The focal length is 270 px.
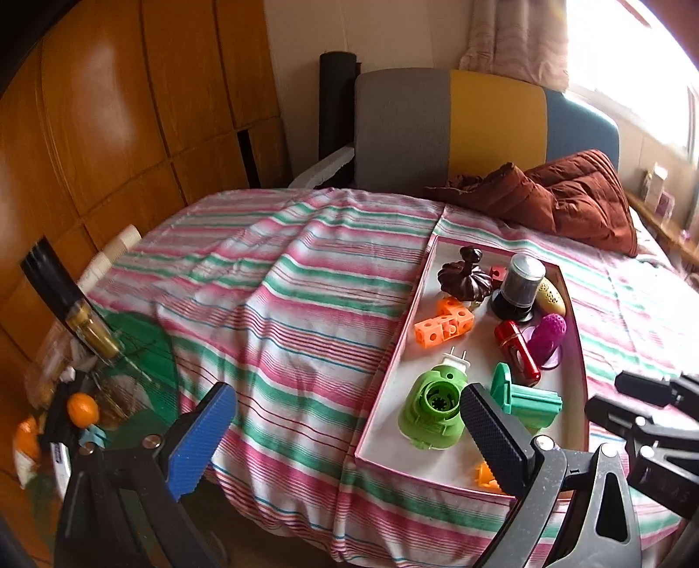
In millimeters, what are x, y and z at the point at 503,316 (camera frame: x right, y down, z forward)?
(177, 13, 265)

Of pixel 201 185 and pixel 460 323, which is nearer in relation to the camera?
pixel 460 323

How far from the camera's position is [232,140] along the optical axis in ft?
3.070

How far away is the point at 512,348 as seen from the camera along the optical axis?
0.216 m

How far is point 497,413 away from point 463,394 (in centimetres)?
2.5

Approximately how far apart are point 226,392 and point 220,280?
1.076 ft

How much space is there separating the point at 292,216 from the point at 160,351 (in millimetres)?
341

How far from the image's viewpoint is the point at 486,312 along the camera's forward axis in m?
0.277

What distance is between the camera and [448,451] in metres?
0.180

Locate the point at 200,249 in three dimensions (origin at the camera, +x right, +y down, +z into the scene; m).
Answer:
(-0.287, -0.110, 0.463)

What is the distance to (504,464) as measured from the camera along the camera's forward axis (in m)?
0.065

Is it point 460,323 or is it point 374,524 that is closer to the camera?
point 374,524

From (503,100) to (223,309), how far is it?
108.3 cm

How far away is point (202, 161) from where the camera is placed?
82.8 centimetres

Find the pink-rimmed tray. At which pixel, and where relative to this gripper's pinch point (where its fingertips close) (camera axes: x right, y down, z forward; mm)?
[393, 367], offset (41, 19, 95)

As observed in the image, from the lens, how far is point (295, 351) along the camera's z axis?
10.89 inches

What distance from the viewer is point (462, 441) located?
18.4 cm

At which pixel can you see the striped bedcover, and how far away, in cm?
(271, 297), 33.8 cm

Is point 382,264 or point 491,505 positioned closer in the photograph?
point 491,505
